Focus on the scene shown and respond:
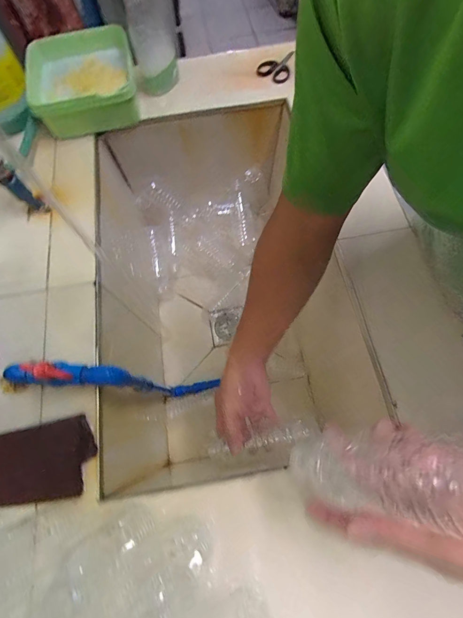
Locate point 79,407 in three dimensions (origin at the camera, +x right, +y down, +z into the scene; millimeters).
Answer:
(-205, 132, 408)

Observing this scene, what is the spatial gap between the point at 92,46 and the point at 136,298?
51.9 cm

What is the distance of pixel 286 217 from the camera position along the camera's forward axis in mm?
380

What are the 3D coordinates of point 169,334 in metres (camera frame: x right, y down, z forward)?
(-0.165, 0.067, 0.804)

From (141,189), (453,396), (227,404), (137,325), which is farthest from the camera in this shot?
(137,325)

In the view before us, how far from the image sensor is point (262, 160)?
0.730 metres

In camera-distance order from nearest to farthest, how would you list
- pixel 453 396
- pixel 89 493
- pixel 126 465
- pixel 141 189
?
pixel 89 493 → pixel 453 396 → pixel 126 465 → pixel 141 189

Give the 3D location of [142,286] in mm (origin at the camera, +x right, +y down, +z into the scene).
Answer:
(-234, -59, 790)

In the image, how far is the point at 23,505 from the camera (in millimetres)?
363

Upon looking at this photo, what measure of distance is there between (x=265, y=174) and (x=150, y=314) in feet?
1.519

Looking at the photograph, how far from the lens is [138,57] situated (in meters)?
0.595

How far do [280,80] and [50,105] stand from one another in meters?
0.440

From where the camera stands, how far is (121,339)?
786 mm

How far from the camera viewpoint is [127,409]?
2.221 feet

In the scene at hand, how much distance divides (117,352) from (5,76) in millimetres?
589

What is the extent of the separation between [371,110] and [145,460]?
0.723 m

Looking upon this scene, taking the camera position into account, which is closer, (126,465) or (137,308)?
(126,465)

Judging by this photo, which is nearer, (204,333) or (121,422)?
(121,422)

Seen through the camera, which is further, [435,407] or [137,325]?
[137,325]

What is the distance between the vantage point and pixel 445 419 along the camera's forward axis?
518mm

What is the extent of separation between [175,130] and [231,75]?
0.170m

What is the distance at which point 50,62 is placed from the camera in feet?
1.896

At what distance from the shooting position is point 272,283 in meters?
0.411
